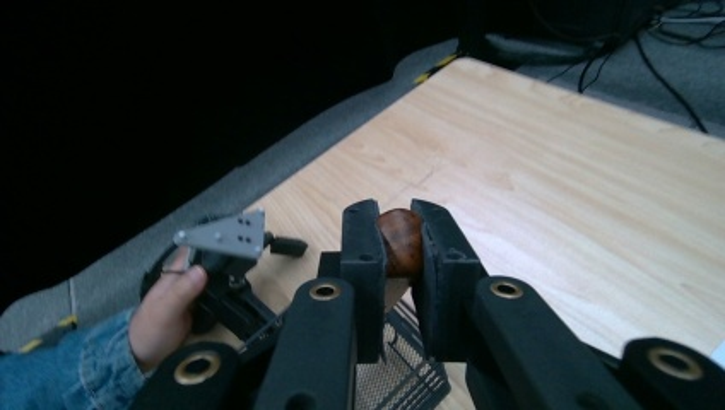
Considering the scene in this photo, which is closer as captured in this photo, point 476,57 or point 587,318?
point 587,318

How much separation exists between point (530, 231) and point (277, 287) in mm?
282

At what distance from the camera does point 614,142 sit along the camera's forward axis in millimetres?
423

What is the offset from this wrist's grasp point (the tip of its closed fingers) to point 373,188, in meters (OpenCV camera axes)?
(0.007, -0.031, 0.368)

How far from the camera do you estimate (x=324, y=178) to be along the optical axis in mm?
519

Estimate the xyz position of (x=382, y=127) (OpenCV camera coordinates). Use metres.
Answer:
(0.032, -0.118, 0.554)

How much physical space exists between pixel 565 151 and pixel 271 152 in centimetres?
112.2

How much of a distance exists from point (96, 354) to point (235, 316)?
118 millimetres

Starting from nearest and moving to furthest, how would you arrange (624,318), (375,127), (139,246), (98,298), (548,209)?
(624,318), (548,209), (375,127), (98,298), (139,246)

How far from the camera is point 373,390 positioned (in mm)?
321

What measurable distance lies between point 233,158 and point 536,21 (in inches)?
51.63

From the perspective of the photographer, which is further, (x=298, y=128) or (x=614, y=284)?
(x=298, y=128)

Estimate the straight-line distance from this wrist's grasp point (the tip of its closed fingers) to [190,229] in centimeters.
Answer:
21.9

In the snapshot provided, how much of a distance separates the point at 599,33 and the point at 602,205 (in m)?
1.421

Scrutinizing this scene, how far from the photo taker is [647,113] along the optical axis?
1256mm

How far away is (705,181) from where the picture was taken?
1.193ft

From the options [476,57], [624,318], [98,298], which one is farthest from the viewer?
[476,57]

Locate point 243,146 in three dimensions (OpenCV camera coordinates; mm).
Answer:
(-402, -206, 1269)

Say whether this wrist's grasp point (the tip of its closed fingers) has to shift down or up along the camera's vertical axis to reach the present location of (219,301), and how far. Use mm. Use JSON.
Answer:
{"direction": "down", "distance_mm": 74}

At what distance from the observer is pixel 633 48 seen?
1.474 m

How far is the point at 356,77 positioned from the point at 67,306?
1.225 metres

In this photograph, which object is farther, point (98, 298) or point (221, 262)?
point (98, 298)

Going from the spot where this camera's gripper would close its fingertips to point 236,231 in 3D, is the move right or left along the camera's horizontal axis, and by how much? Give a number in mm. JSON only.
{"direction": "left", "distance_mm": 112}

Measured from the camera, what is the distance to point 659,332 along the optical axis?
296 mm

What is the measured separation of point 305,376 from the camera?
51 millimetres

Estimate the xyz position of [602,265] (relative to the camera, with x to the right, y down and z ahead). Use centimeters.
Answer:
(22.4, 5.5, 34.1)

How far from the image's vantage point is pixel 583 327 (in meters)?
0.313
